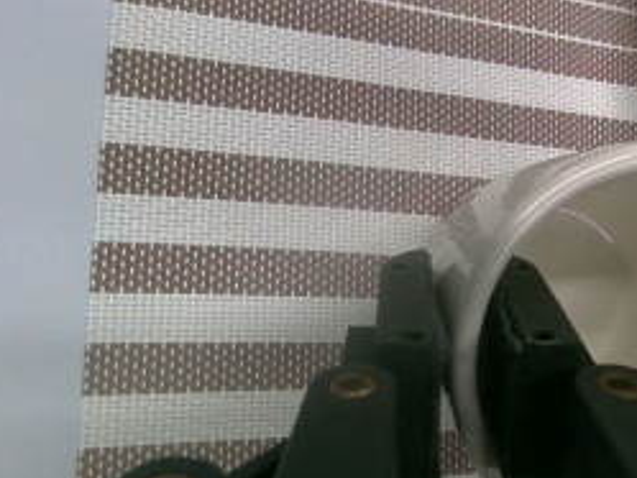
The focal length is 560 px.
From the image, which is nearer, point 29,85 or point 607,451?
point 607,451

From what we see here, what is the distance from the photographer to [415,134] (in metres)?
0.148

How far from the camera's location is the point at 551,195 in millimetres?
83

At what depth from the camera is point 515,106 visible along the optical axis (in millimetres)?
154

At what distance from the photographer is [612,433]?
2.30 inches

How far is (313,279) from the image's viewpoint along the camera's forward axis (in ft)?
0.457

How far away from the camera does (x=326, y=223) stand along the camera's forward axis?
0.141 metres

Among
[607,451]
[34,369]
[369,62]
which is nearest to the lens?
[607,451]

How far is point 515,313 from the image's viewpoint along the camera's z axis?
0.268ft

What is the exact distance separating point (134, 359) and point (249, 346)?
0.025m

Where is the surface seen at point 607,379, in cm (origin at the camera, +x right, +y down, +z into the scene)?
(3.8, 1.9, 6.9)

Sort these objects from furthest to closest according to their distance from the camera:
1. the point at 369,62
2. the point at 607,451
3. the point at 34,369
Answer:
the point at 369,62, the point at 34,369, the point at 607,451

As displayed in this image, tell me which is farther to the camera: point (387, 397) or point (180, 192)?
point (180, 192)

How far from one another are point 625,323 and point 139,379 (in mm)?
134

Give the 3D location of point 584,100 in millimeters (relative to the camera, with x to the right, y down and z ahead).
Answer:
(79, -42, 158)

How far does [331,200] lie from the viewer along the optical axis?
0.142 meters

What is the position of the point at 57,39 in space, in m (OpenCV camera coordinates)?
(-0.058, -0.045, 0.137)

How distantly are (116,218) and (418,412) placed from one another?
0.088 meters

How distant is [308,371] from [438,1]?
0.107 metres

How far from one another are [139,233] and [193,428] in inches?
1.82

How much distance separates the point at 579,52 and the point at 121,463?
0.540 feet

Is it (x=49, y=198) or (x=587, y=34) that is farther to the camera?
(x=587, y=34)

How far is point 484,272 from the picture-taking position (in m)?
0.084
